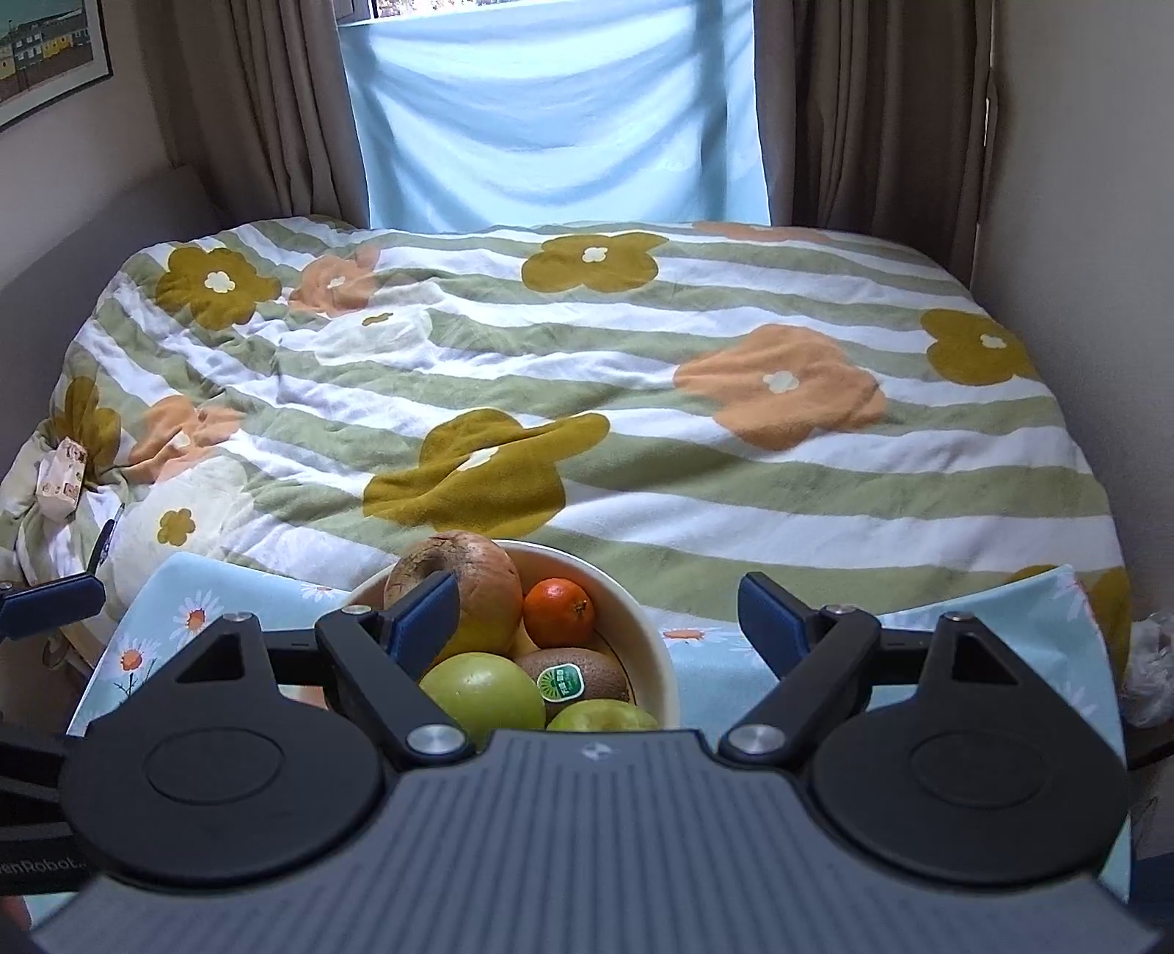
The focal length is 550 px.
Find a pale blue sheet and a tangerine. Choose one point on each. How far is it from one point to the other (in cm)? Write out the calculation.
Pale blue sheet: at (552, 111), depth: about 121.3 cm
Tangerine: at (556, 607), depth: about 26.0 cm
Difference in the image plane: about 95.5 cm
Depth difference = 121.3 - 26.0 = 95.3 cm
Total distance = sqrt(difference in the image plane^2 + depth difference^2) = sqrt(95.5^2 + 95.3^2) = 134.9 cm
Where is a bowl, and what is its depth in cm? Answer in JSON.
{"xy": [625, 634], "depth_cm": 26.3}
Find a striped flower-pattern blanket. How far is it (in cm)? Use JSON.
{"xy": [687, 409], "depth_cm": 68.3}
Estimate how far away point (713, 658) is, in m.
0.277
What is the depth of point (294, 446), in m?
0.738
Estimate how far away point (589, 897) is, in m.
0.035
